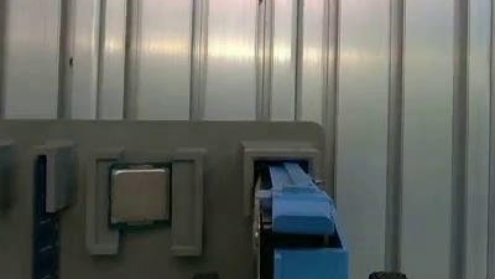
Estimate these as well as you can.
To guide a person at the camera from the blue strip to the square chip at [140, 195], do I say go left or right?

right

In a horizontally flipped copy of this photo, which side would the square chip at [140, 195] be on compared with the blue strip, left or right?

left

